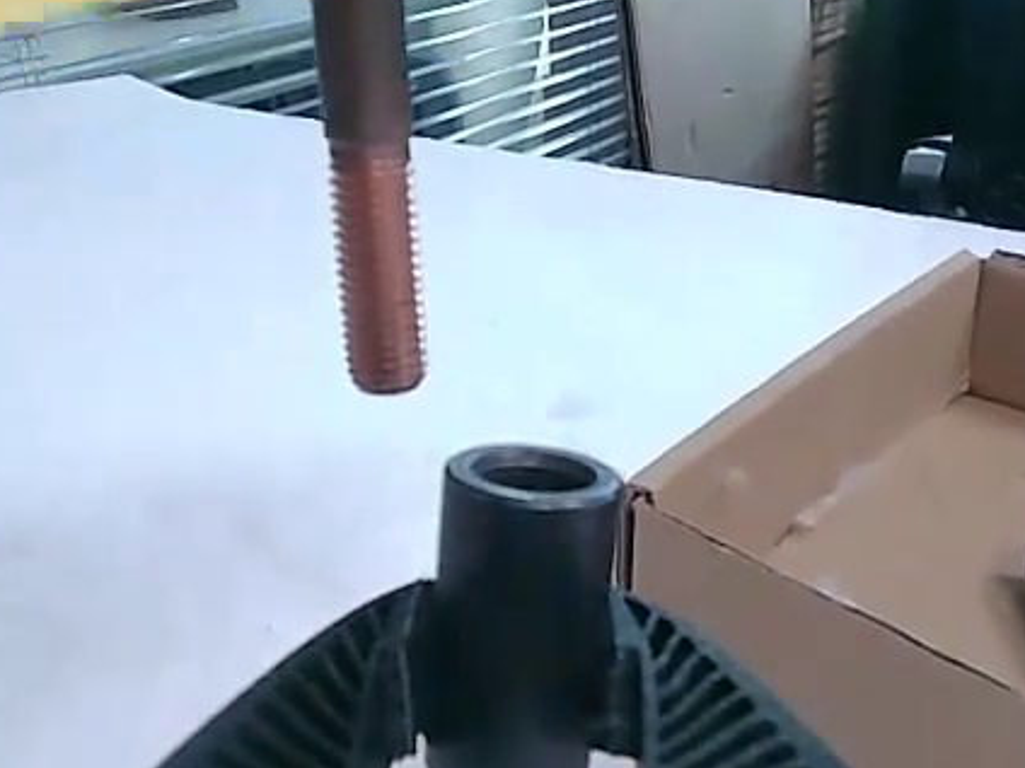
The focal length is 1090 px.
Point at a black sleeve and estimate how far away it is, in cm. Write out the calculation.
Position in the image: (525, 614)
Opposite edges: (416, 620), (612, 635)
Size in pixels = √((612 - 416)² + (635 - 620)²) = 197 px
Real size ≈ 2.2 cm
Depth = focal length · real size / size in pixels = 1090 · 2.2 / 197 = 12.2 cm
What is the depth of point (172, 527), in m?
0.282
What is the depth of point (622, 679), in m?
0.120
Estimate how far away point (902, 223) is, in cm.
46.3
